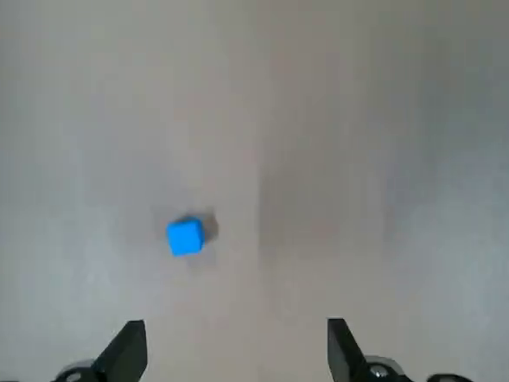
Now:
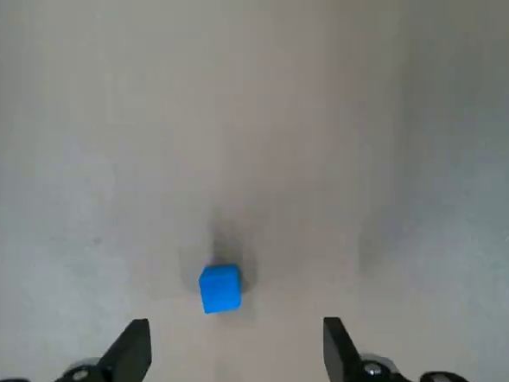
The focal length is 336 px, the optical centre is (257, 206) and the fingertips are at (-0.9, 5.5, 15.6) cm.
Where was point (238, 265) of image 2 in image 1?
[201, 220]
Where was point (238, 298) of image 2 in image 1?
[200, 245]
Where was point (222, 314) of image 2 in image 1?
[188, 256]
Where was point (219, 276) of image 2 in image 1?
[183, 229]
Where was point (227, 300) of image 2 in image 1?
[189, 243]
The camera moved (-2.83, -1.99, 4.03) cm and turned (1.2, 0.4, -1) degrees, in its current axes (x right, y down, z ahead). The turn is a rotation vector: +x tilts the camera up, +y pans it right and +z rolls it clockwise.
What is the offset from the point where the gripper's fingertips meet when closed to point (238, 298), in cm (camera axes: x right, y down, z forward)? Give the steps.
In image 1: (200, 245)
Lens distortion: small
Without the rotation = (200, 245) rotated by (-1.2, -0.4, 1) degrees = (197, 251)
Disparity in y = 251 - 298 = -47 px
Pixels from centre = 251 - 206 = 45 px
Depth = (focal length * move down - pixels from centre * move ahead) / disparity = (336 * (-1.99) - 45 * 4.03) / (-47) = (-668.64 - 181.35) / (-47) = -849.99 / (-47) = 18.1 cm
Right of the camera = (x - centre x) * depth / focal length = (238 - 257) * 18.1 / 336 = -1.0 cm
Down from the camera = (y - centre y) * depth / focal length = (298 - 206) * 18.1 / 336 = 5.0 cm
From the fingertips = (right, down, depth) - fingertips = (-1.0, 5.0, 18.1) - (-0.9, 5.5, 15.6) = (-0.1, -0.5, 2.5) cm
Between the fingers? no
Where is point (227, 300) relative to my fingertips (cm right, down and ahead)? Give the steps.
In image 1: (189, 243)
Lens distortion: small
Without the rotation = (189, 243) rotated by (-1.2, -0.4, 1) degrees = (186, 249)
Disparity in y = 249 - 300 = -51 px
Pixels from centre = 249 - 206 = 43 px
Depth = (focal length * move down - pixels from centre * move ahead) / disparity = (336 * (-1.99) - 43 * 4.03) / (-51) = (-668.64 - 173.29) / (-51) = -841.93 / (-51) = 16.5 cm
Right of the camera = (x - centre x) * depth / focal length = (227 - 257) * 16.5 / 336 = -1.5 cm
Down from the camera = (y - centre y) * depth / focal length = (300 - 206) * 16.5 / 336 = 4.6 cm
From the fingertips = (right, down, depth) - fingertips = (-1.5, 4.6, 16.5) - (-0.9, 5.5, 15.6) = (-0.6, -0.9, 0.9) cm
Between the fingers? maybe
